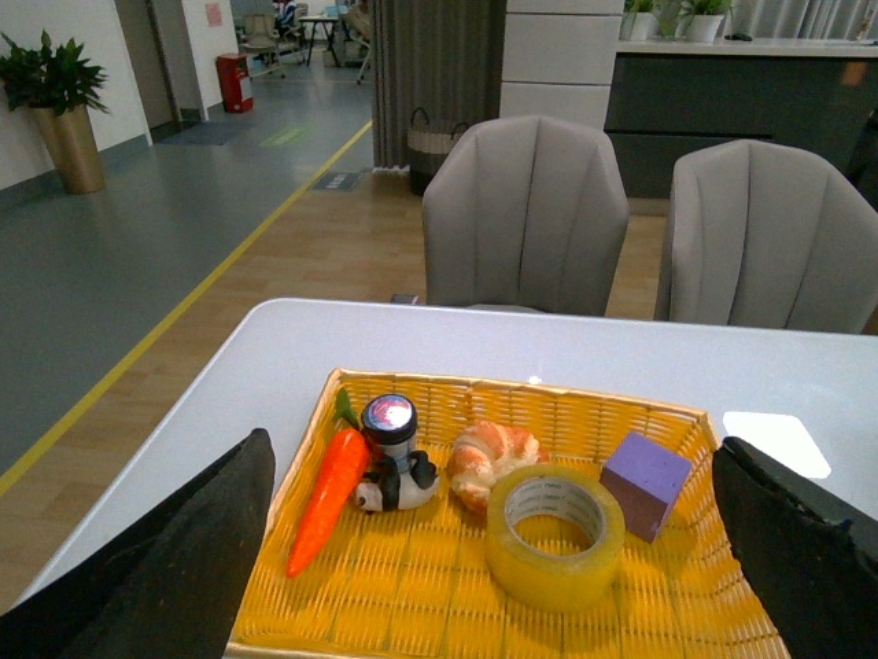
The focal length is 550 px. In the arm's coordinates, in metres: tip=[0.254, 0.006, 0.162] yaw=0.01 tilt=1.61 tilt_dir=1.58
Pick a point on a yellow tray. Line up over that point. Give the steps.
Yellow tray: at (343, 603)
Spot straight below the gripper: below the image
Offset right in the image: about -0.072 m
Offset up in the image: about 0.196 m
Image right, in the arm's axes = (cos(yaw), sin(yaw)) = (cos(0.01), sin(0.01)) = (1.000, 0.010)
Image up, in the arm's axes = (-sin(yaw), cos(yaw)) = (-0.010, 1.000)
Move = offset right * image right + offset up * image up = -0.072 * (1.000, 0.010) + 0.196 * (-0.010, 1.000) = (-0.074, 0.195) m
Target = tip + move = (0.254, 0.006) + (-0.074, 0.195) = (0.180, 0.201) m
Distance to move = sqrt((-0.074)^2 + 0.195^2) = 0.209 m
Lined up before moving (within 0.02 m)? 0.209 >= 0.02, so no
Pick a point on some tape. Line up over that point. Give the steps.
Tape: at (554, 538)
Spot straight below the gripper: below the image
Offset right in the image: about 0.102 m
Offset up in the image: about 0.257 m
Image right, in the arm's axes = (cos(yaw), sin(yaw)) = (cos(0.01), sin(0.01)) = (1.000, 0.010)
Image up, in the arm's axes = (-sin(yaw), cos(yaw)) = (-0.010, 1.000)
Move = offset right * image right + offset up * image up = 0.102 * (1.000, 0.010) + 0.257 * (-0.010, 1.000) = (0.099, 0.258) m
Target = tip + move = (0.254, 0.006) + (0.099, 0.258) = (0.353, 0.264) m
Distance to move = sqrt(0.099^2 + 0.258^2) = 0.276 m
Lined up before moving (within 0.02 m)? 0.276 >= 0.02, so no
